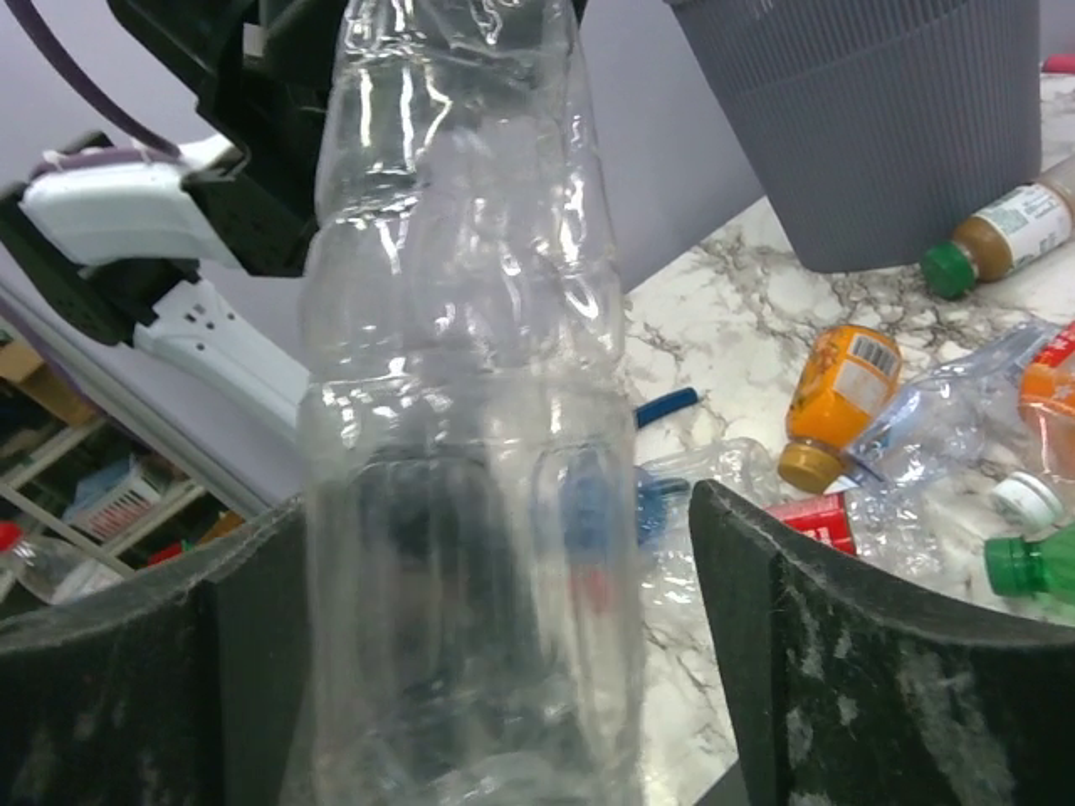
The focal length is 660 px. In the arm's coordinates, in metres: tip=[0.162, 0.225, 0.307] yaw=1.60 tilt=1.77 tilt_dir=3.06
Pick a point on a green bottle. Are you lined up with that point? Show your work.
Green bottle: pixel (1020, 566)
Where the gripper would land if lowered straight down: below the picture
Error right in the picture ~ 0.131 m
Error up in the picture ~ 0.106 m
Picture right, in the arm's axes = (cos(yaw), sin(yaw)) = (cos(1.60), sin(1.60)) = (-0.029, 1.000)
Picture up, in the arm's axes = (-sin(yaw), cos(yaw)) = (-1.000, -0.029)
Move = error right * picture right + error up * picture up = 0.131 * (-0.029, 1.000) + 0.106 * (-1.000, -0.029) = (-0.110, 0.128) m
New position = tip + move = (0.162, 0.225) + (-0.110, 0.128) = (0.052, 0.353) m
Length of the move = sqrt((-0.110)**2 + 0.128**2) = 0.169 m
Lined up (within 0.02 m)? 0.169 >= 0.02, so no
